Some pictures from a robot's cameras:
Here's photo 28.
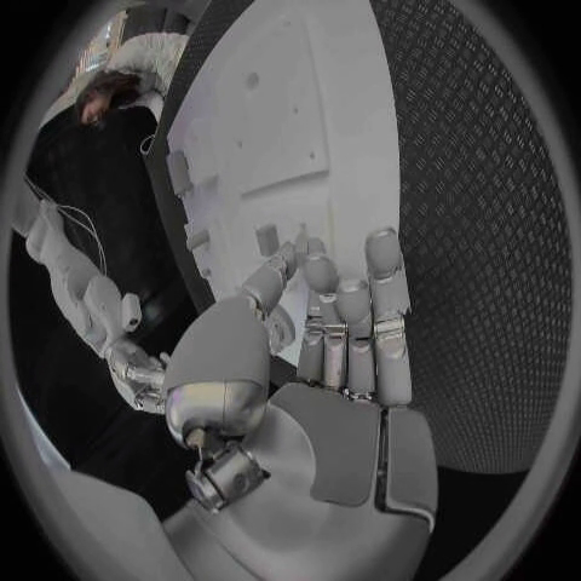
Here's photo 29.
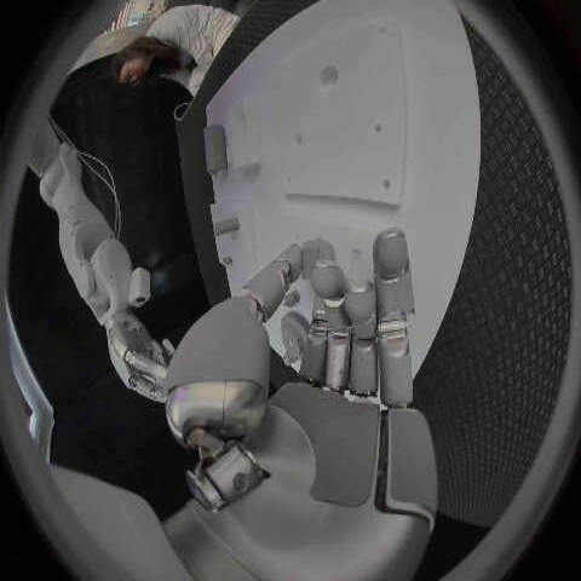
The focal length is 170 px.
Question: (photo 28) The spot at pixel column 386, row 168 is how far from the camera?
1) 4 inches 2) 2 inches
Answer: 1

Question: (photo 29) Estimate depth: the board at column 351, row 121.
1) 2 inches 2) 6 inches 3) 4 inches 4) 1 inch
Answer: 3

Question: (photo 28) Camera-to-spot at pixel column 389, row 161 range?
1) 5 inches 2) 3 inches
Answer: 2

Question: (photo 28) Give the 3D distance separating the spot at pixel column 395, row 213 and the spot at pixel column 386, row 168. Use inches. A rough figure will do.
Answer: 1 inch

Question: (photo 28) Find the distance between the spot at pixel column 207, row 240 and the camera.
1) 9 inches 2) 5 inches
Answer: 1

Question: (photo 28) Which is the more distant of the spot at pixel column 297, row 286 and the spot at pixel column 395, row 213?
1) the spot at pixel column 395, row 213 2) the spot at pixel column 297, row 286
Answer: 2

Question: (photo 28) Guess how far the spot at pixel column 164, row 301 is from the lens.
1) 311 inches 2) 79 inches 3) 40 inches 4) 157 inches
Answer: 3

